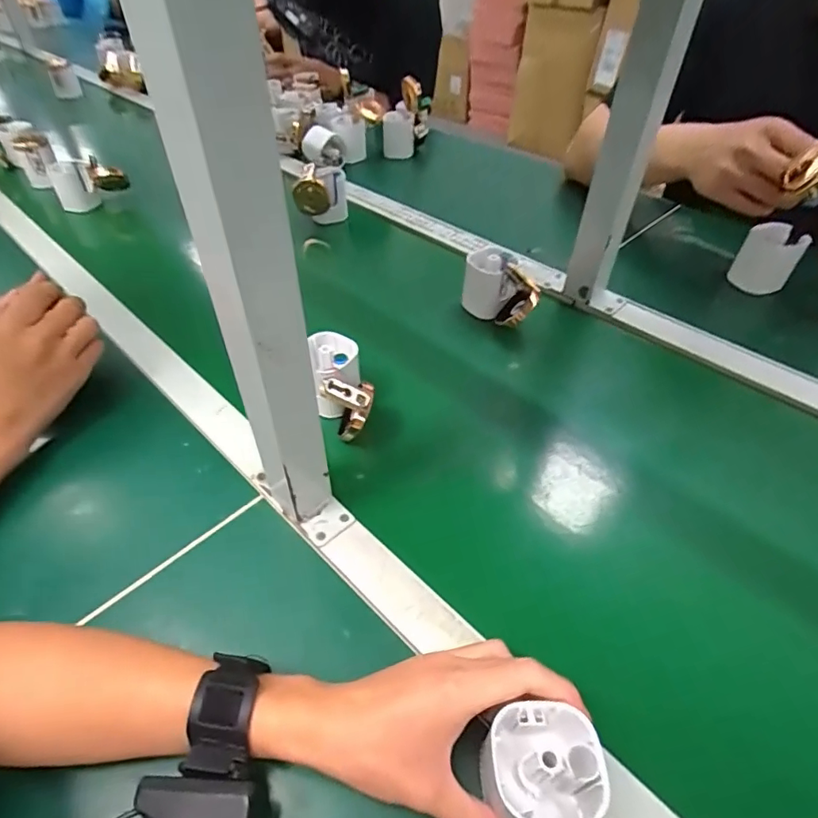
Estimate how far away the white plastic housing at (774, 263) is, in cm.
62.5
